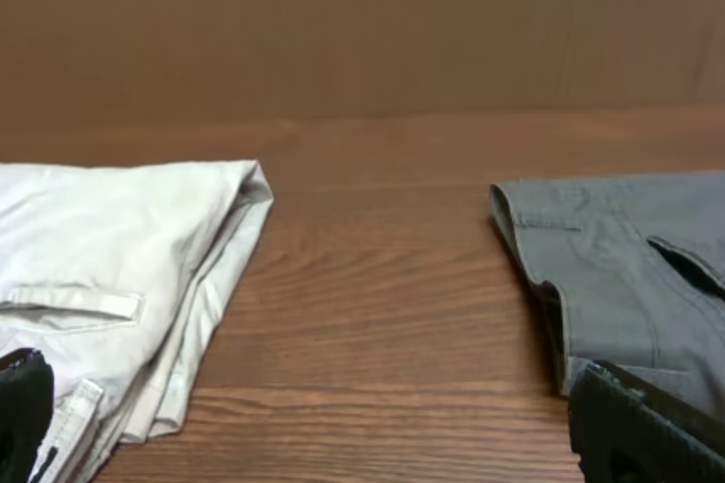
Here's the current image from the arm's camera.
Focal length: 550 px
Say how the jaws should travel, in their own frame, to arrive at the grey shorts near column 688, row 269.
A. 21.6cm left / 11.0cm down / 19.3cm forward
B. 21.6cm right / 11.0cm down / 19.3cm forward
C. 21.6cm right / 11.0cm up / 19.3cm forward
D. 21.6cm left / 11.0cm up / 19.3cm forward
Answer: B.
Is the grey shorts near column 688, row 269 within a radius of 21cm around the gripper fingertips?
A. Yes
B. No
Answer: B.
